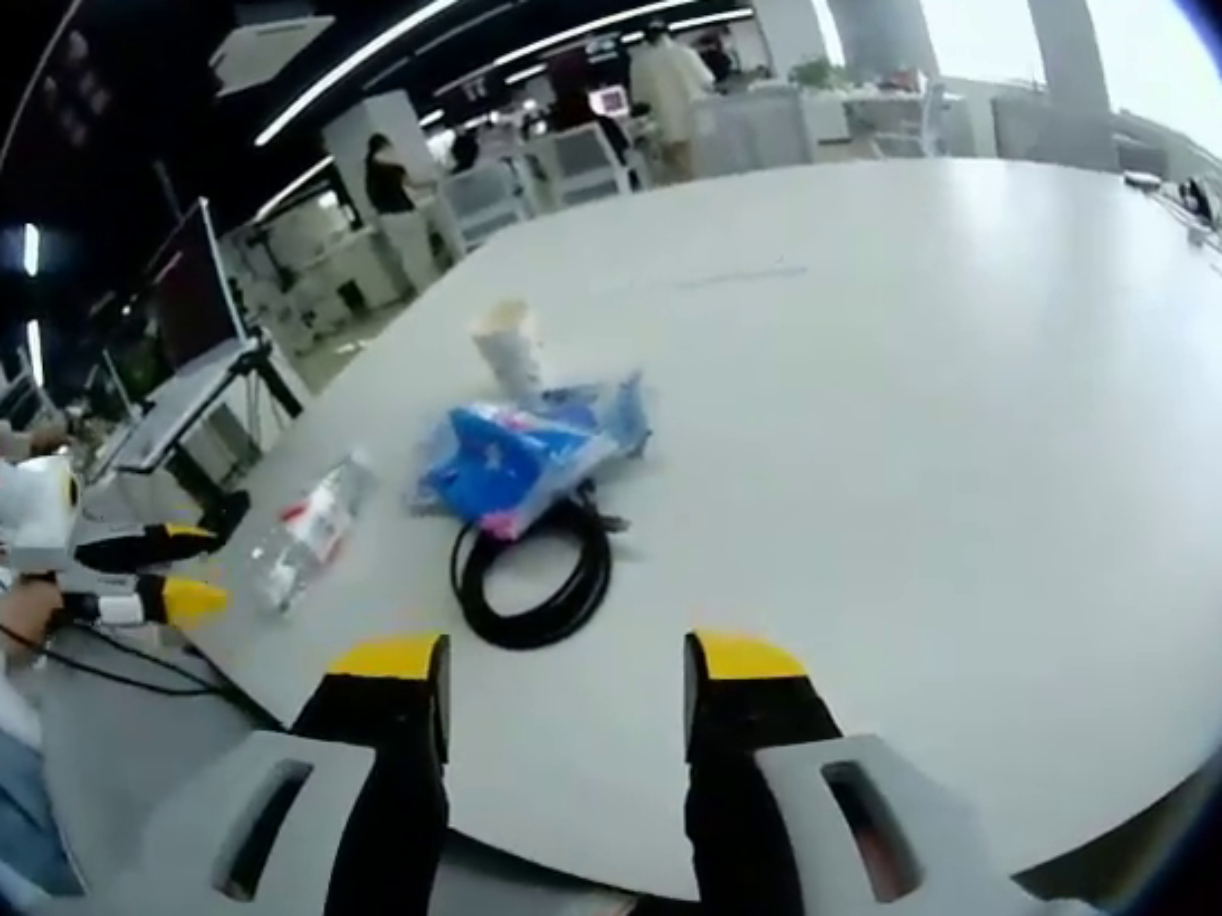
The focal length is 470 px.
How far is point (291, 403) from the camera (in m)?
0.812
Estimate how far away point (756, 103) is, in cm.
125.6
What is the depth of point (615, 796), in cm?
16.5
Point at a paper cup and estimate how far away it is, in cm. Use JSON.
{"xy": [508, 336], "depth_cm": 41.3}
